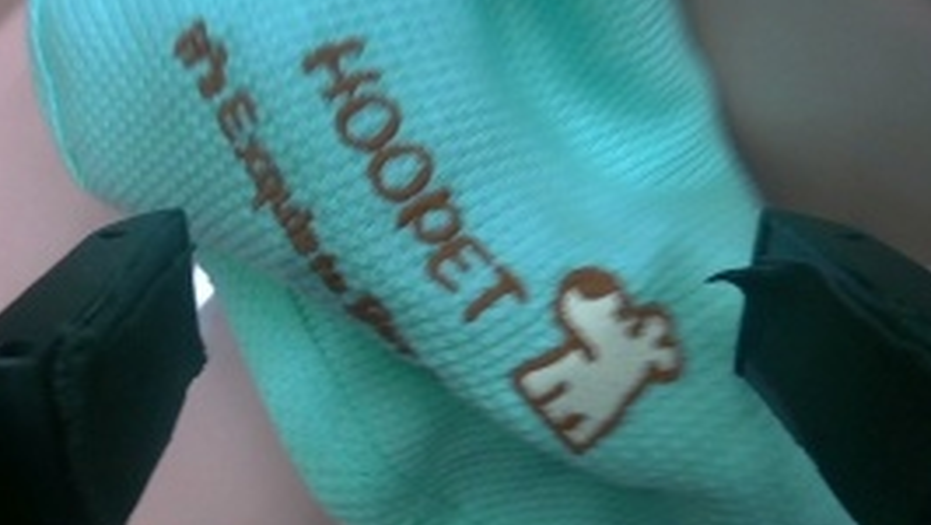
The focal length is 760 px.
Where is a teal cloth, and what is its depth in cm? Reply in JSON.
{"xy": [369, 64], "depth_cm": 10.6}
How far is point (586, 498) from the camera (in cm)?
13.6
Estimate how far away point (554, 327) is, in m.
0.106
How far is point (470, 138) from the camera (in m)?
0.109
